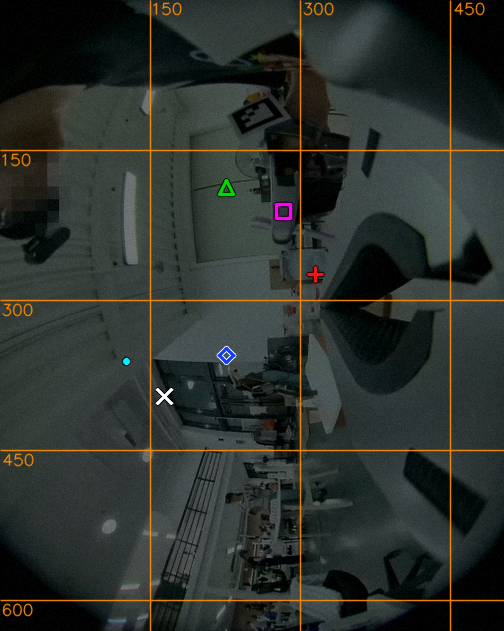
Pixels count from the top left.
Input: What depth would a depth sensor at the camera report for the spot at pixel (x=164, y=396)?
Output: 4.46 meters
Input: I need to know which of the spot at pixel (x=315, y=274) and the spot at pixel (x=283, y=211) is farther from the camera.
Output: The spot at pixel (x=315, y=274)
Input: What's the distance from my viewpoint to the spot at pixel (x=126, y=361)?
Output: 1.36 meters
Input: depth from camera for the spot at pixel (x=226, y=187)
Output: 2.71 meters
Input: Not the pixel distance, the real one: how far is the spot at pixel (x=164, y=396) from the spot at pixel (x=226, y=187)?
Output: 6.52 meters
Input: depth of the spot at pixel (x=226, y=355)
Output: 3.56 meters
